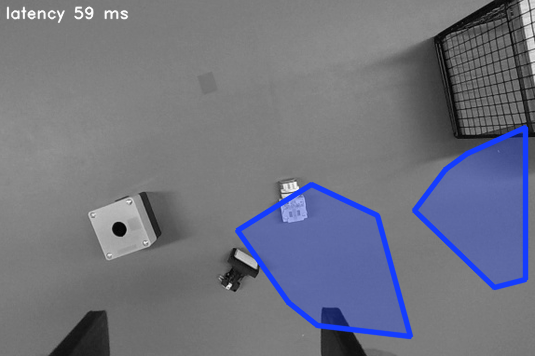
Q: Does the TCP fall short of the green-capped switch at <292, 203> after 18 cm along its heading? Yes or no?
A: yes
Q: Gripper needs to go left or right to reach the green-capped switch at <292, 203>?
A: right
